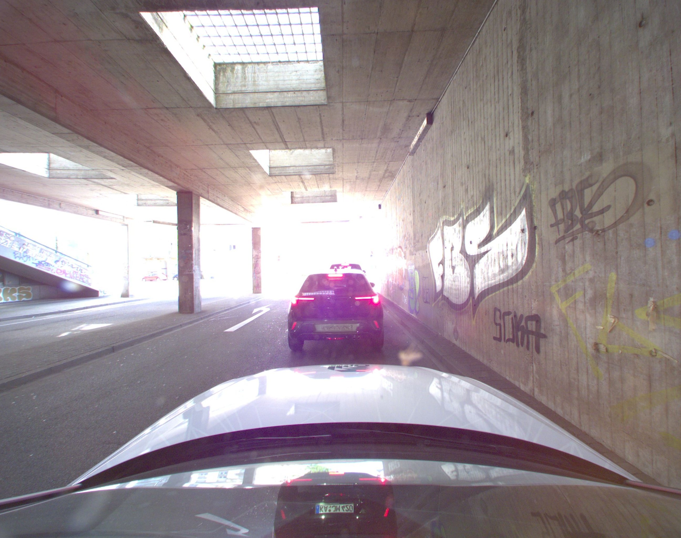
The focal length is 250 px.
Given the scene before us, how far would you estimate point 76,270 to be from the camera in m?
14.3

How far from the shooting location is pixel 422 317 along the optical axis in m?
6.71

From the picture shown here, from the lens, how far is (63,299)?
46.4ft

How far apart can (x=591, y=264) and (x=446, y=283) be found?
295 centimetres

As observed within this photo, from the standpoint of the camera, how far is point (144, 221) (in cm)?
1669

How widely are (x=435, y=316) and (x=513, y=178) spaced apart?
136 inches

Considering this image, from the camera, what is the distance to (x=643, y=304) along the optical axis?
1.75 m

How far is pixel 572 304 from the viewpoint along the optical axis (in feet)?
7.56

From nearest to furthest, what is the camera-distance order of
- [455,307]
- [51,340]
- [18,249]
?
[455,307]
[51,340]
[18,249]

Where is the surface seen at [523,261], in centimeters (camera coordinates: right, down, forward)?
(202, -7, 288)

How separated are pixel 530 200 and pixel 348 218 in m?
14.6

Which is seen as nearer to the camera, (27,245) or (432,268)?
(432,268)

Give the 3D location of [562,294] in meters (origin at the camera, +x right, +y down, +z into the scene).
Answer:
(2.04, 0.25, 2.39)

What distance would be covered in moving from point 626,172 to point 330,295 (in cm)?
363

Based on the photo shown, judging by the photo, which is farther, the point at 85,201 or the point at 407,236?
the point at 85,201

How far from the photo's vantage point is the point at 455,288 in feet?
15.5

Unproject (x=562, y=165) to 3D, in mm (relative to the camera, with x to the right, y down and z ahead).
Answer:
(2033, -938, 2382)

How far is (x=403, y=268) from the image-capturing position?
8.75 meters

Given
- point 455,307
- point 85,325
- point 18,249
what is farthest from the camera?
point 18,249

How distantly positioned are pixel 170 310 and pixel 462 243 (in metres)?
10.5

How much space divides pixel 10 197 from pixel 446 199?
16189 mm

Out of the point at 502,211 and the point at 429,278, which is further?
the point at 429,278

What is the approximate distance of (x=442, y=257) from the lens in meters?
5.26
